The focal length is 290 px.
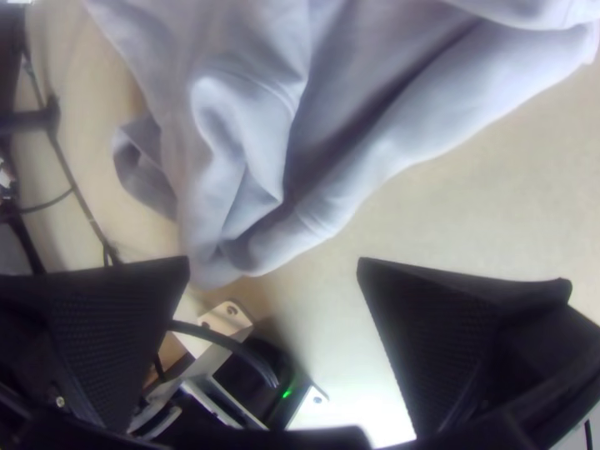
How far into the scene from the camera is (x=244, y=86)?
0.300 feet

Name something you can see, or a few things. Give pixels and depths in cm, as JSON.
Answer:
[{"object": "shirt", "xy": [249, 207], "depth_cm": 11.9}]

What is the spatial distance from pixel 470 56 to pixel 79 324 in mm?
138

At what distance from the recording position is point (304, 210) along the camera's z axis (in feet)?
0.35

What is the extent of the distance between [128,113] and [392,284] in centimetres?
20.9

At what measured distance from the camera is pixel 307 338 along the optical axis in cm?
18.1

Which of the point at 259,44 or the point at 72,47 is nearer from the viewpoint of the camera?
the point at 259,44

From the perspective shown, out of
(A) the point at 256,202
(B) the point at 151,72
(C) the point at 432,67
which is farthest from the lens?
(B) the point at 151,72

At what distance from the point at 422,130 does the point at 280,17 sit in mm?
67

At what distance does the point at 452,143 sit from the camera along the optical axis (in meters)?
0.09

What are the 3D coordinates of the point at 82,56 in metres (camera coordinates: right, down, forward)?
(-0.209, -0.158, 0.180)

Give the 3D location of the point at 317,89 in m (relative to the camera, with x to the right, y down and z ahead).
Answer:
(0.008, -0.055, 0.107)

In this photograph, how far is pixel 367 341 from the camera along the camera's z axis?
16.4 cm

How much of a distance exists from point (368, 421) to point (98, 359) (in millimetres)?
220

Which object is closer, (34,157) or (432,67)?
(432,67)

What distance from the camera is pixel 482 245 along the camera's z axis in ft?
0.39

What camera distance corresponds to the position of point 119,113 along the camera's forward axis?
0.18 m

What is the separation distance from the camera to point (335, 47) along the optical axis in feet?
0.33
